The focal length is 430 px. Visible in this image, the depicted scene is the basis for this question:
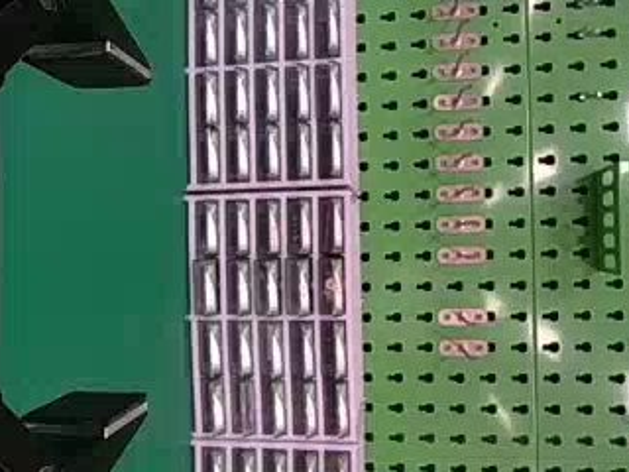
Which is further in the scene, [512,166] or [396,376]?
[396,376]

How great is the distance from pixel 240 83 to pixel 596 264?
1.951 ft

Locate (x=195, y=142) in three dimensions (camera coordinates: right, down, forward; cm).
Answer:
(-16.0, -12.7, 59.6)

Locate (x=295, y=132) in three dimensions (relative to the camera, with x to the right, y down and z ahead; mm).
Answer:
(-23, -138, 573)

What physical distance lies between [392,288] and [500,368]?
216 mm

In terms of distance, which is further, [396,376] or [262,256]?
[396,376]

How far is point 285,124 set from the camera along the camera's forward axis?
0.57 meters

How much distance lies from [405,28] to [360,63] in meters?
0.09

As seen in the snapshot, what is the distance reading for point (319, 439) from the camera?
55.4 cm

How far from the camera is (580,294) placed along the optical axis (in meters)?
0.63

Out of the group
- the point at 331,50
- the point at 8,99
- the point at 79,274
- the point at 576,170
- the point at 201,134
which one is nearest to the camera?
the point at 8,99

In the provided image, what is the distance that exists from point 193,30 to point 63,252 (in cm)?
36.6

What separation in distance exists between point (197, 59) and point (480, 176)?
456 millimetres

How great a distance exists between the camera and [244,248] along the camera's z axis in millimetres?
570

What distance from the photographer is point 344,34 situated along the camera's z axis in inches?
22.53

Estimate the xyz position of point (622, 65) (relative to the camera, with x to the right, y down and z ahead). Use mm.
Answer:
(487, -271, 627)

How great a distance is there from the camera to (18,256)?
350 mm

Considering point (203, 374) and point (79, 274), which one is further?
point (203, 374)

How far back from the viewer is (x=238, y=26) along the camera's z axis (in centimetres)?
58.5

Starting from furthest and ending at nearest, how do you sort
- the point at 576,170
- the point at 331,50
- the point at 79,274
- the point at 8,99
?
the point at 576,170
the point at 331,50
the point at 79,274
the point at 8,99

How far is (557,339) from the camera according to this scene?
63.7 centimetres

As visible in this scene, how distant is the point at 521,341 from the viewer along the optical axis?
0.65 metres

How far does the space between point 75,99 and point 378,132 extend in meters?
0.44
